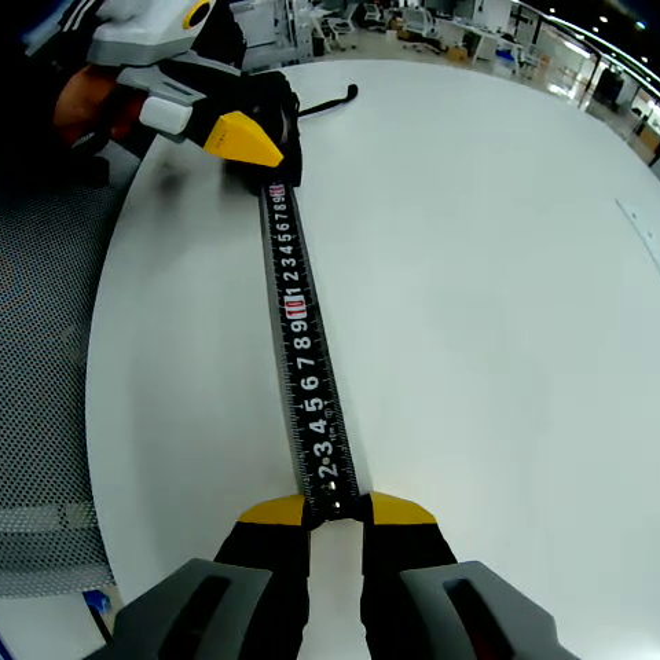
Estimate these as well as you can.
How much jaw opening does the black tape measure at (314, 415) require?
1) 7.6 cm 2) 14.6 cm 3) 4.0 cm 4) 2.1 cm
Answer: 4
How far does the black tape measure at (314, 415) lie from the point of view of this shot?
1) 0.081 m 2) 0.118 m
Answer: 2
